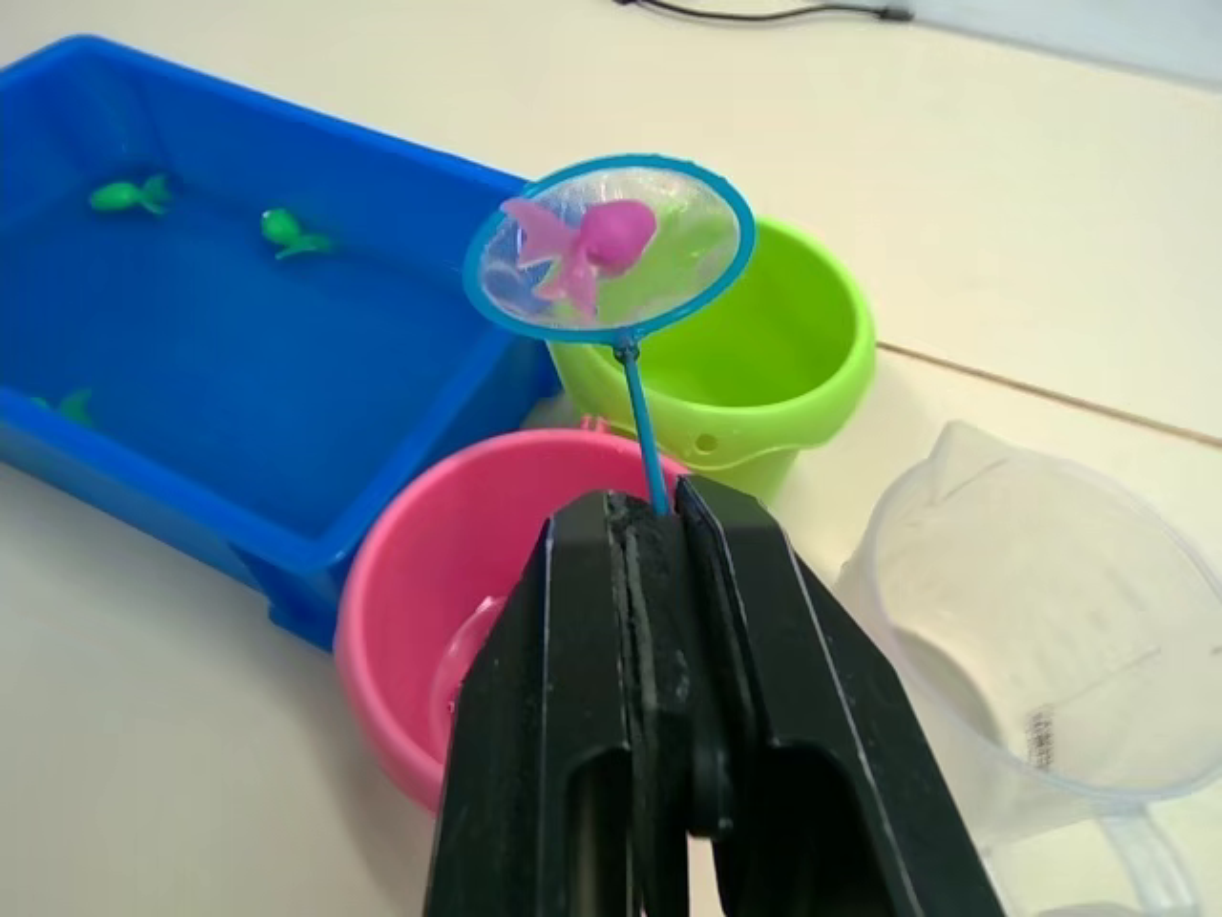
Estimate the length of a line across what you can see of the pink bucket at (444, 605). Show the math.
Real size ~ 9.4 cm
Opposite edges: (364, 729), (560, 429)
Size in pixels = sqrt((560 - 364)**2 + (729 - 429)**2) = 358 px
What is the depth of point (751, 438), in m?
0.228
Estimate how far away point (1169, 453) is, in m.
0.340
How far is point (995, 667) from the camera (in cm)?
25.2
